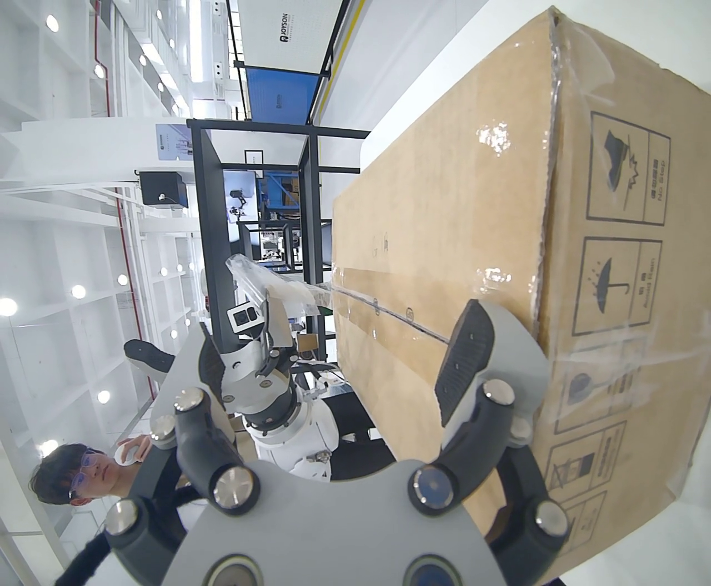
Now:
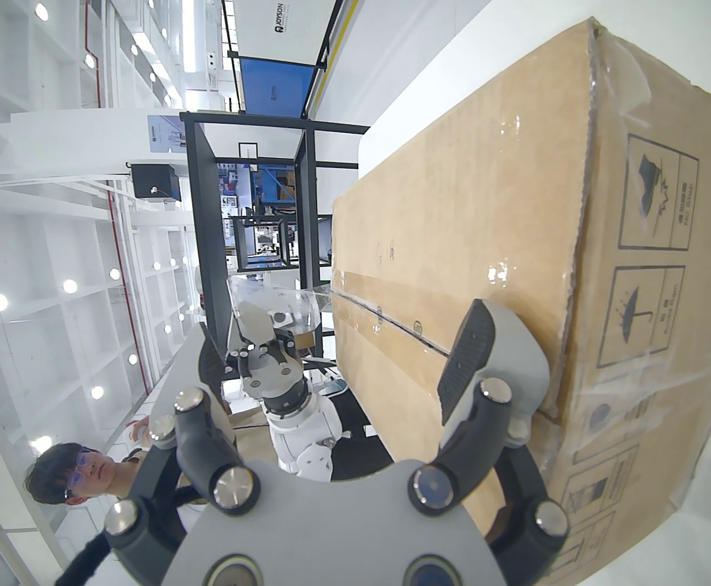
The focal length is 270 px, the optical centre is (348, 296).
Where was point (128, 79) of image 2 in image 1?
[137, 88]
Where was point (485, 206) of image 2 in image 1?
[470, 193]
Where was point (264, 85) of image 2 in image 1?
[269, 93]
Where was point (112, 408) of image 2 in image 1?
[118, 412]
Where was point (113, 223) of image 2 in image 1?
[122, 230]
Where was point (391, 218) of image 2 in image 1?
[387, 213]
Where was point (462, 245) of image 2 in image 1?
[451, 232]
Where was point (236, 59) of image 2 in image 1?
[242, 68]
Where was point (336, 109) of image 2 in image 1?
[340, 116]
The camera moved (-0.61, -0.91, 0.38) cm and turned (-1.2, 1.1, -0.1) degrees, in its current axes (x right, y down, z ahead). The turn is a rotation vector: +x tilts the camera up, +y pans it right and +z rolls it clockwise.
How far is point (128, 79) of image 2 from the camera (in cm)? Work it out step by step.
Match in image 1: (137, 88)
Lens distortion: too large to triangulate
Depth ≈ 344.1 cm
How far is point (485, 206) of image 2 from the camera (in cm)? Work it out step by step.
Match in image 1: (470, 193)
Lens distortion: small
Corrected for the turn = (470, 193) rotated by (1.2, -1.1, 0.1) degrees = (465, 188)
Disparity in x = 465 − 485 = -20 px
Pixels from centre = 465 − 348 = 117 px
Depth = (focal length × move right − pixels from centre × move ahead) / disparity = (270 × (-0.61) − 117 × 0.38) / (-20) = (-164.7 − 44.46) / (-20) = -209.16 / (-20) = 10.5 cm
